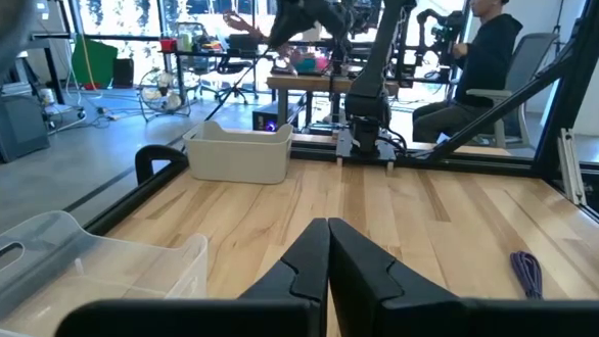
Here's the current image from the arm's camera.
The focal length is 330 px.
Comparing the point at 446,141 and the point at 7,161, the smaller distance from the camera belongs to the point at 446,141.
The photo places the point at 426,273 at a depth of 40.2 centimeters.
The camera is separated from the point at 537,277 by 38.8 centimeters.
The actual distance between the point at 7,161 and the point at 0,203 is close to 82.5 centimeters.
